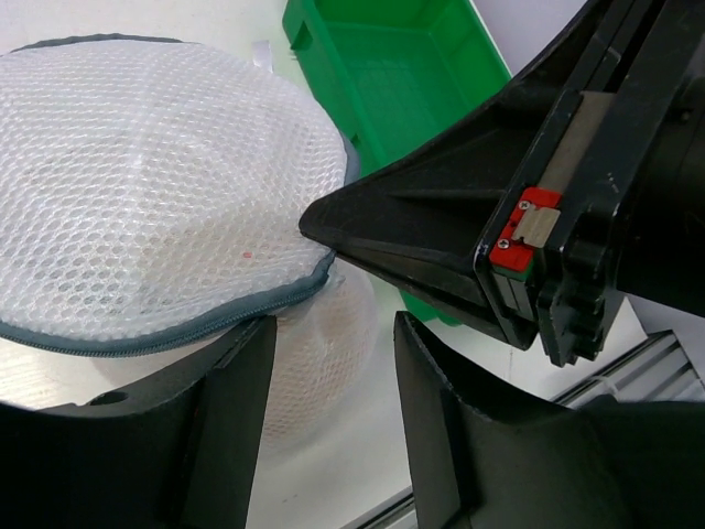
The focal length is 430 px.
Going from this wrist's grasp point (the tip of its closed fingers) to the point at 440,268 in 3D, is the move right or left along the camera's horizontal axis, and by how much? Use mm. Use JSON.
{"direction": "right", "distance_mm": 29}

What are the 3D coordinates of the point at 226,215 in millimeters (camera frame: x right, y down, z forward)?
(-41, -17, 142)

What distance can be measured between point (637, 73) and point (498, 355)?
0.36 meters

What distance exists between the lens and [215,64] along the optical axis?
0.581ft

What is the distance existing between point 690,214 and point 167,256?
0.13 meters

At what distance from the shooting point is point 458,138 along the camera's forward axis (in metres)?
0.14

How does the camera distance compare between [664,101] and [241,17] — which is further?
[241,17]

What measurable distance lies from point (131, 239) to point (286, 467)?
8.82 inches

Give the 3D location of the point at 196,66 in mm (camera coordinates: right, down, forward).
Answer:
(-62, -81, 172)

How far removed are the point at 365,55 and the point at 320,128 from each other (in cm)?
35.9

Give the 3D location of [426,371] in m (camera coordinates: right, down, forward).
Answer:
(0.016, 0.022, 0.091)

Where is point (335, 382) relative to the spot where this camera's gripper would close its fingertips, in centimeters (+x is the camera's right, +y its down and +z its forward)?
(-0.1, 3.7, 5.5)

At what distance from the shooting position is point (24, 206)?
0.429 ft

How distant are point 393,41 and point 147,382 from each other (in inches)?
21.01

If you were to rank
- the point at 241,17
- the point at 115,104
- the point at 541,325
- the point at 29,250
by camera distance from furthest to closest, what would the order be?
the point at 241,17
the point at 115,104
the point at 29,250
the point at 541,325

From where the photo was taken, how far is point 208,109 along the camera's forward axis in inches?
6.31

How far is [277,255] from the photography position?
145 mm

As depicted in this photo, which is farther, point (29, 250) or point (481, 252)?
point (29, 250)

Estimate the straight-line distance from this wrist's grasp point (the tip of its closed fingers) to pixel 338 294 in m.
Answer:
0.04

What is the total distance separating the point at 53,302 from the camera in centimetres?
12.4

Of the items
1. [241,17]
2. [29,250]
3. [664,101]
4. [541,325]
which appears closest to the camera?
[664,101]

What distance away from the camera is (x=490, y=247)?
0.303 ft

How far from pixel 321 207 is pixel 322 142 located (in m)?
0.04

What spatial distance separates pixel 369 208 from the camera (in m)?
0.14

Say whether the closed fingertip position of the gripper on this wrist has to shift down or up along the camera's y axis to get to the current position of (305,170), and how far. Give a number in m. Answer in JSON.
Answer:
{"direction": "up", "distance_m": 0.055}

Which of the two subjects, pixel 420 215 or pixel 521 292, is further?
pixel 420 215

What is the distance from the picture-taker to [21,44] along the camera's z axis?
316 millimetres
